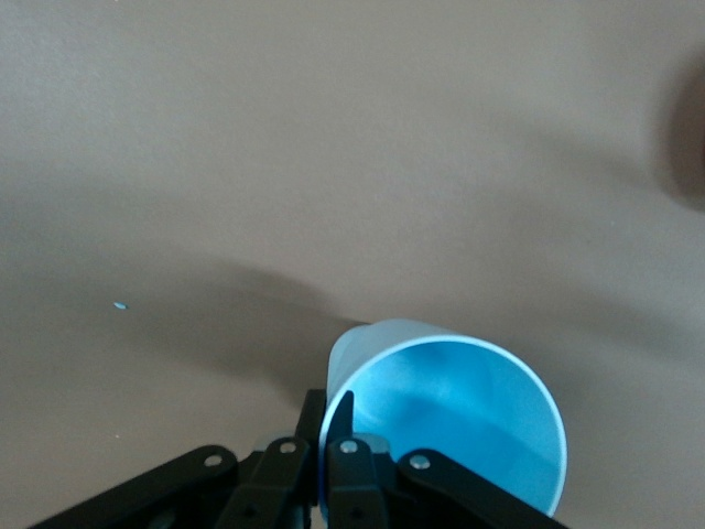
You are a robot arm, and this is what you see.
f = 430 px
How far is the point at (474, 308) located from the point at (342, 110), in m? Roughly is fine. 0.18 metres
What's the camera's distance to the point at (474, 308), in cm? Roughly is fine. 33 centimetres
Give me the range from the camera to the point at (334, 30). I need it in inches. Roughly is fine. 11 inches
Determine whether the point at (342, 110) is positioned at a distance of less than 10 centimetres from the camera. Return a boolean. false
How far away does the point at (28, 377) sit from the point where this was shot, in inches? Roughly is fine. 11 inches
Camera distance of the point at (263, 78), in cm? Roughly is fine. 28 centimetres
